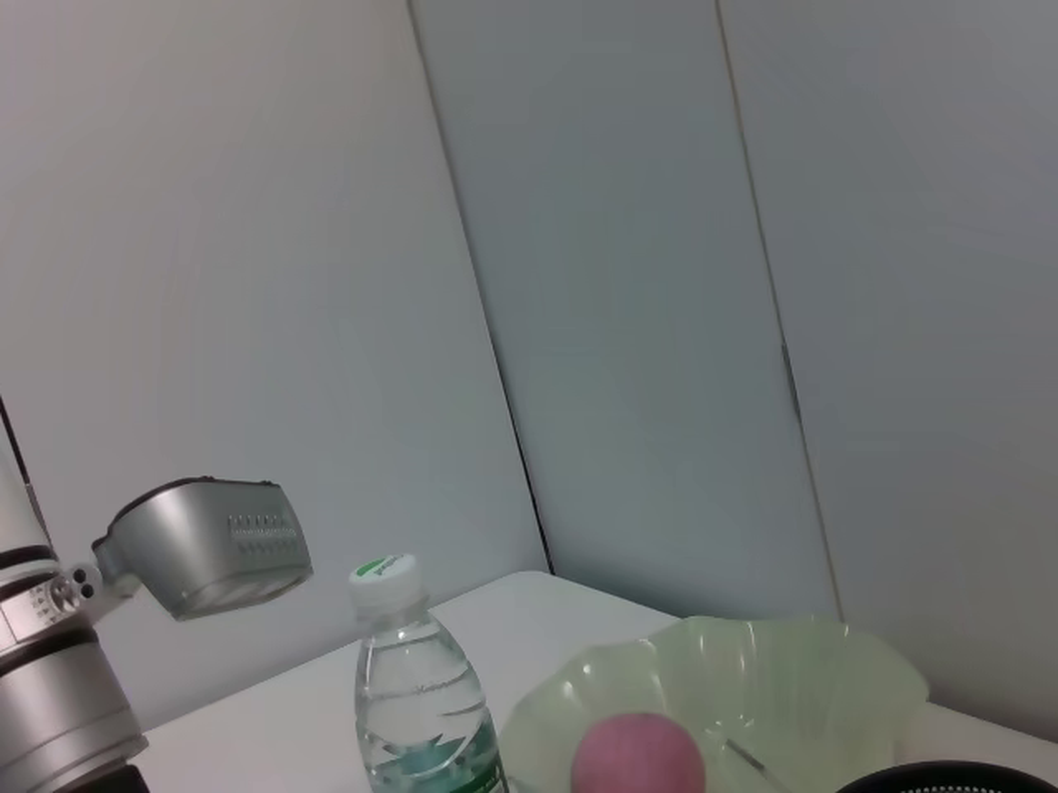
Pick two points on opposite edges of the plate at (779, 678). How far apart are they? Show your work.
Real span ≈ 21.0 cm
Edges: (518, 704), (921, 704)
Apparent span = 921 − 518 = 403 px
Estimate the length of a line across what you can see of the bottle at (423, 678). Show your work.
Real span ≈ 5.4 cm
Edges: (354, 693), (472, 668)
Apparent span = √((472 − 354)² + (693 − 668)²) = 121 px
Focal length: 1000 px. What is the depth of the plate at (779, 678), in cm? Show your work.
Distance = focal length × real span / apparent span = 1000 × 21.0 / 403 = 52.1 cm
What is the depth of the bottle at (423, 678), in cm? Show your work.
Distance = focal length × real span / apparent span = 1000 × 5.4 / 121 = 44.6 cm
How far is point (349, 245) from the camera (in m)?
0.872
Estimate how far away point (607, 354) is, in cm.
78.0
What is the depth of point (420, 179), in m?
0.905
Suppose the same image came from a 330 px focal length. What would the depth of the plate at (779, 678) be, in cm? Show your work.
Distance = focal length × real span / apparent span = 330 × 21.0 / 403 = 17.2 cm
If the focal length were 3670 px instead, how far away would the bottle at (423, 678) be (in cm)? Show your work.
Distance = focal length × real span / apparent span = 3670 × 5.4 / 121 = 163.8 cm
